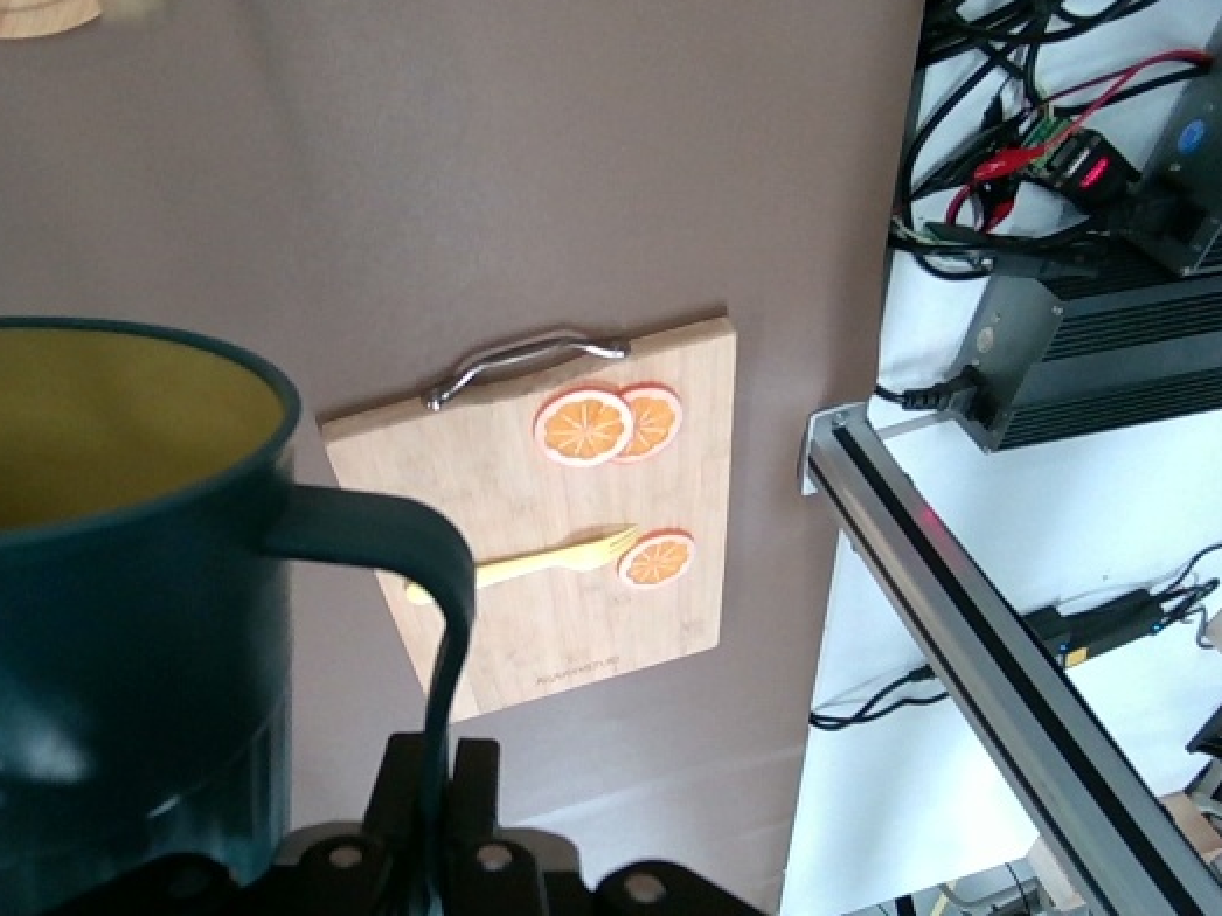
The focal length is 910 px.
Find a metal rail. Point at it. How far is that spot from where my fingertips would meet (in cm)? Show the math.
Where the fingertips would meet: pixel (441, 822), depth ≈ 16.4 cm
Metal rail: pixel (980, 634), depth ≈ 47.9 cm
Ahead = object depth − fingertip depth = 47.9 − 16.4 = 31.5 cm
Right of the fingertips ≈ 26.7 cm
Down from the fingertips ≈ 2.0 cm
Distance = √(ahead² + right² + down²) = √(31.5² + 26.7² + 2.0²) = 41.3 cm
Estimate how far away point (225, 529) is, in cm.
11.2
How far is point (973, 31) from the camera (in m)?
0.426
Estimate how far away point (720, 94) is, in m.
0.420
